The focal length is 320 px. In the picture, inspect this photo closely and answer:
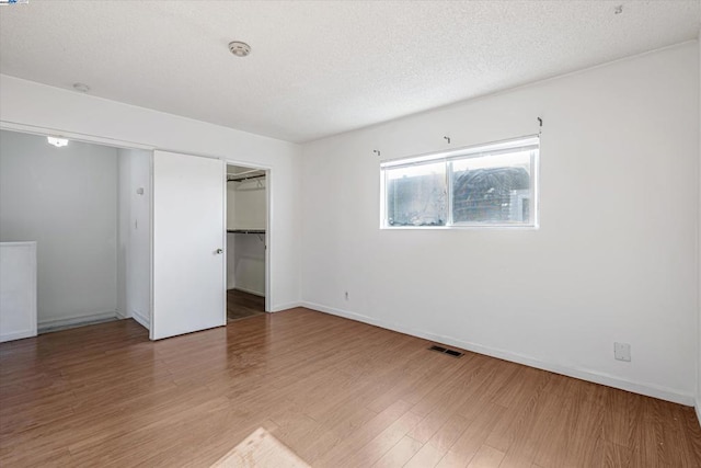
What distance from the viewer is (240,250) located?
663 cm

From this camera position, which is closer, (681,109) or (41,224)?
(681,109)

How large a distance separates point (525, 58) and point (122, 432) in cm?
384

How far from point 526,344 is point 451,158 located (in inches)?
80.0

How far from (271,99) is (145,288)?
9.76 feet

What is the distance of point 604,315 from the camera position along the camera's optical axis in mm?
2590

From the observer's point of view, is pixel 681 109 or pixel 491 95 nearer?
pixel 681 109

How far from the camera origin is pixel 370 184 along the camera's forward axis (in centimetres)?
429

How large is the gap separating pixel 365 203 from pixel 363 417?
274cm

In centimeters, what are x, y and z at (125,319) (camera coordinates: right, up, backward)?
(-325, -123, -462)

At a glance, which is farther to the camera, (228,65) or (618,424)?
(228,65)

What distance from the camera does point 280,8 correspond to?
1916 mm

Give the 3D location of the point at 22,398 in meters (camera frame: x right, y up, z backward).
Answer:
(-2.45, -1.23, -2.39)

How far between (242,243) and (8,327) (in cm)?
349

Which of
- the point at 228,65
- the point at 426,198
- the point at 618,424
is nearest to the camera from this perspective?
the point at 618,424

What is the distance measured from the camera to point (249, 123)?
412 cm

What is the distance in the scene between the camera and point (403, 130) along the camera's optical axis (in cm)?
392

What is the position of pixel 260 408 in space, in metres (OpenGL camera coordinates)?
(-0.65, -1.25, -2.29)

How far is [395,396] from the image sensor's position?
246 centimetres

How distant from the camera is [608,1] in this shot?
1854 mm

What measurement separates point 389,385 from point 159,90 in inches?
135

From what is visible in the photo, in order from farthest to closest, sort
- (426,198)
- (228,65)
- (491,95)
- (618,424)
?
(426,198)
(491,95)
(228,65)
(618,424)

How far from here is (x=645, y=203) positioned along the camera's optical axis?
242 cm
